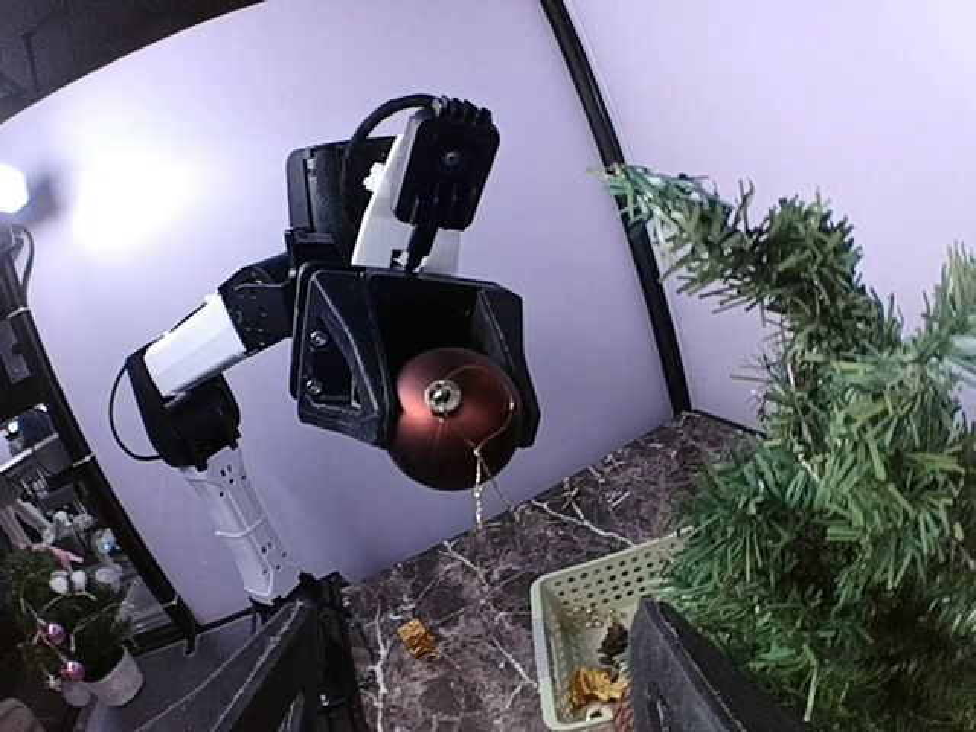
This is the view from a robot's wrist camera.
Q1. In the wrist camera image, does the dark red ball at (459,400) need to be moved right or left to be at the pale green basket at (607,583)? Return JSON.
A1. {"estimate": "right"}

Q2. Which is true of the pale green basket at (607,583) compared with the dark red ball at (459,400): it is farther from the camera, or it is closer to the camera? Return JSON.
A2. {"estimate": "farther"}

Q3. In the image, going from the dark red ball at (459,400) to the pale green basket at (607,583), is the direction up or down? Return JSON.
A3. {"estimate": "down"}

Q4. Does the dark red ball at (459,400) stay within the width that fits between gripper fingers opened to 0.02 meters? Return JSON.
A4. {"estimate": false}

